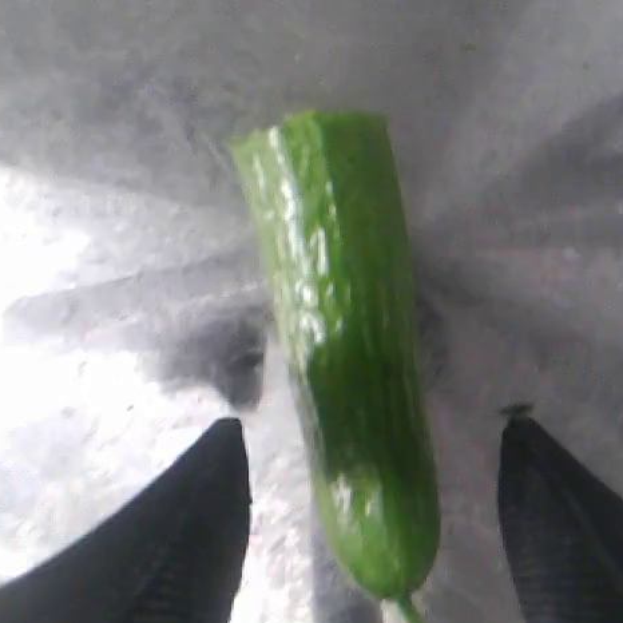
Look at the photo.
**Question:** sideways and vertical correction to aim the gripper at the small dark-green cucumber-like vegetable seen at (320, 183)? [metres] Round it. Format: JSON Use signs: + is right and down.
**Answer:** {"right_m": -0.01, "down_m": -0.05}

